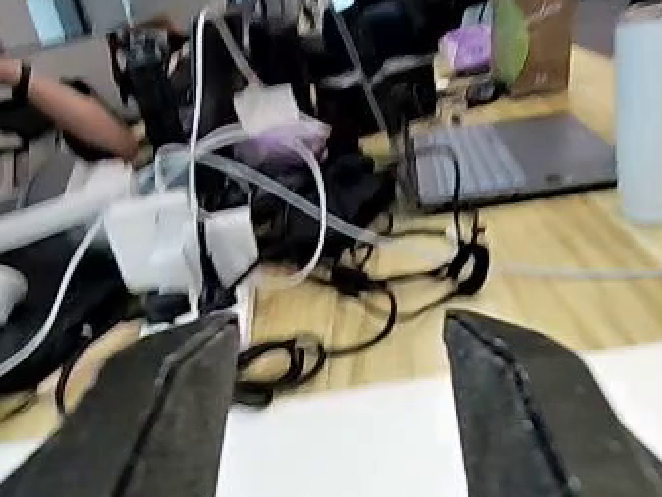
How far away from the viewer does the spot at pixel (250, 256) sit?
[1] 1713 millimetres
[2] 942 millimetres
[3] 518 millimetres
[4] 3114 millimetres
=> 3
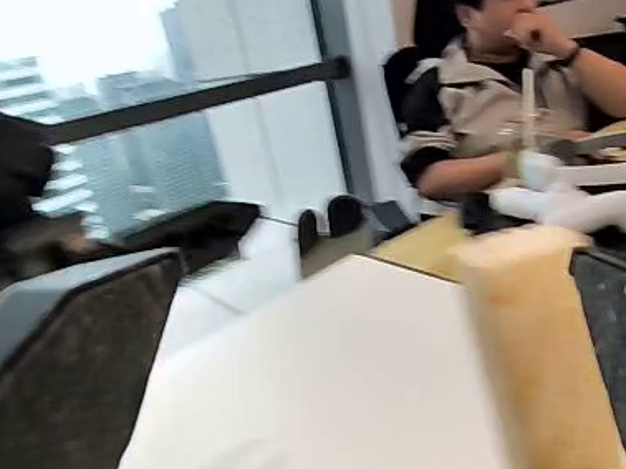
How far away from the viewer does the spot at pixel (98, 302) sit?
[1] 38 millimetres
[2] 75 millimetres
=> 2
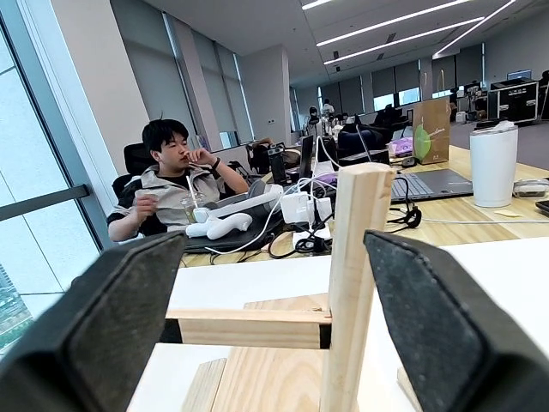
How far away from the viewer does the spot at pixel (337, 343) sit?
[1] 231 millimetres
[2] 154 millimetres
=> 2
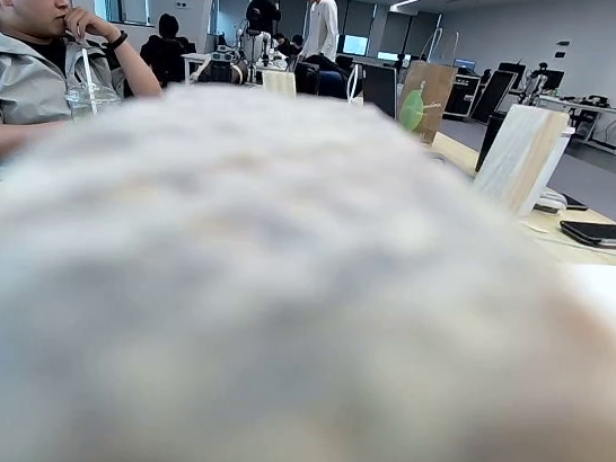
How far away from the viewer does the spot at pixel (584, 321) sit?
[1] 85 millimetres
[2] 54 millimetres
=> 2
